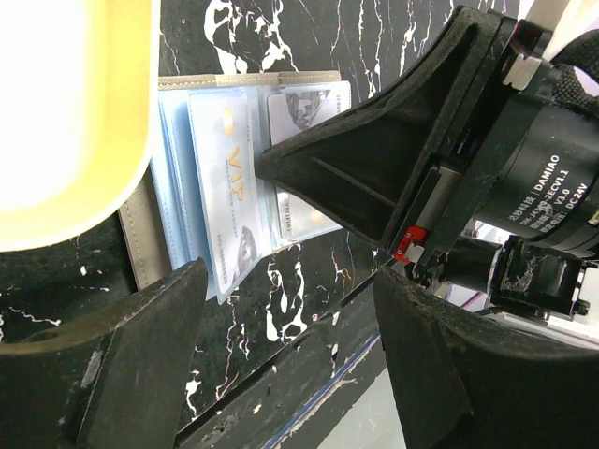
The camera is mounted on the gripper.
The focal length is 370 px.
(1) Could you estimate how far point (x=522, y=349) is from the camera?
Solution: I'd say 6.7 cm.
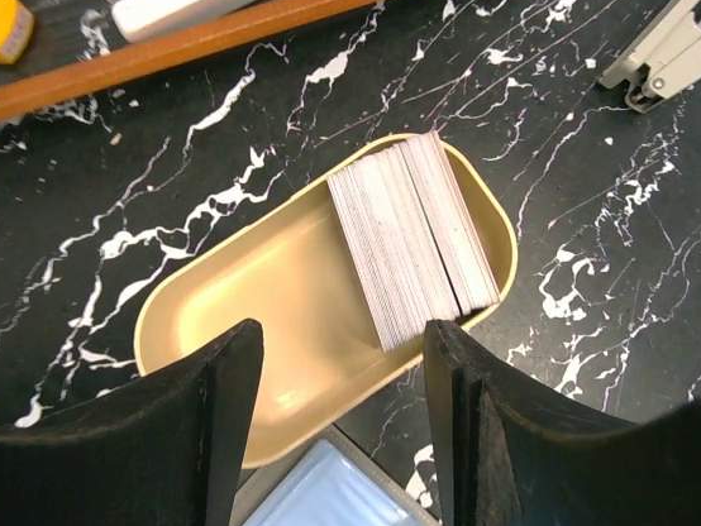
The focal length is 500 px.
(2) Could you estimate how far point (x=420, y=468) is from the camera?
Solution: I'd say 26.8 cm.
